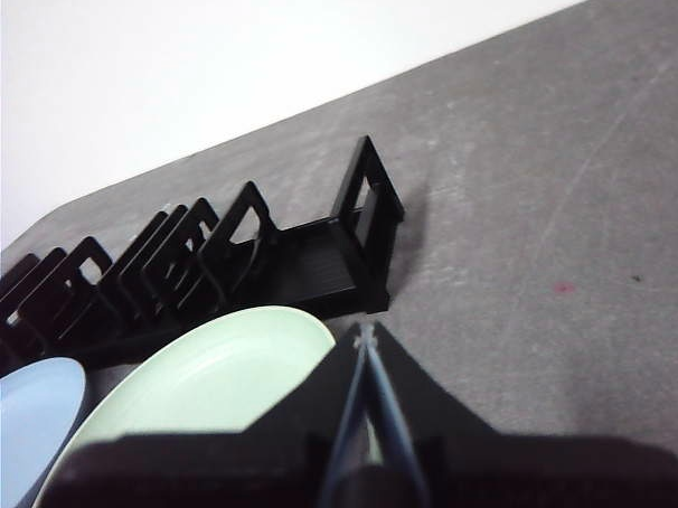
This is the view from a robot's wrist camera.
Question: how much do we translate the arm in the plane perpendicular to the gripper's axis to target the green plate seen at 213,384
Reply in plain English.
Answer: It needs 0.106 meters to the left and 0.150 meters down.

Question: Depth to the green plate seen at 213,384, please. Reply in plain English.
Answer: The green plate seen at 213,384 sits about 0.352 meters away.

